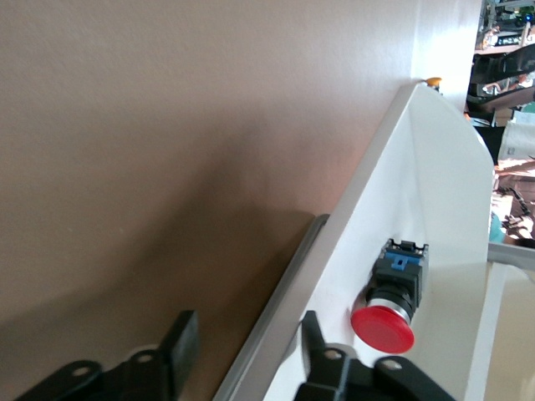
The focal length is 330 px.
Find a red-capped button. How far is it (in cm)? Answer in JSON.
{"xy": [378, 325], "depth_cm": 20.7}
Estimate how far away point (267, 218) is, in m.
0.36
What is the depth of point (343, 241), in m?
0.19
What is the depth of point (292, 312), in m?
0.15
